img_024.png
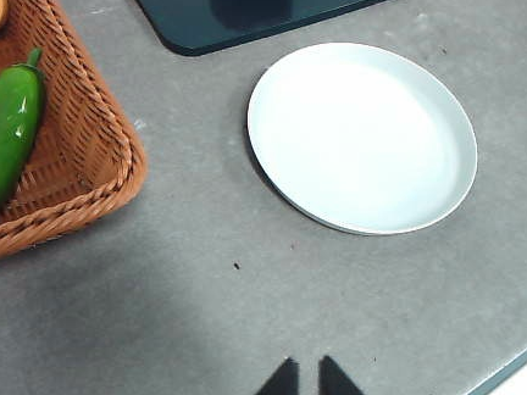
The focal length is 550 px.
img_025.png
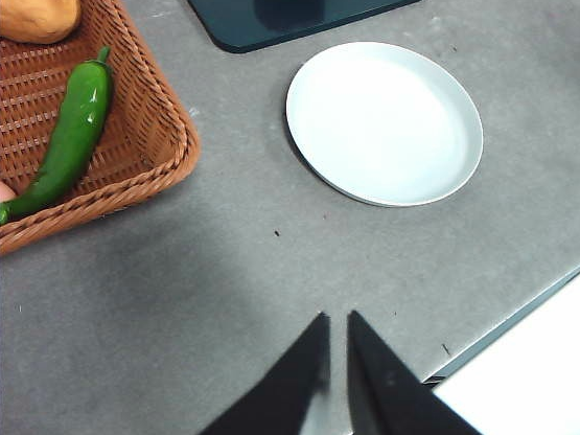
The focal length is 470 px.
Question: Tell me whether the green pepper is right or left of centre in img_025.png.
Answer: left

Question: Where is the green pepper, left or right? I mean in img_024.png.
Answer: left

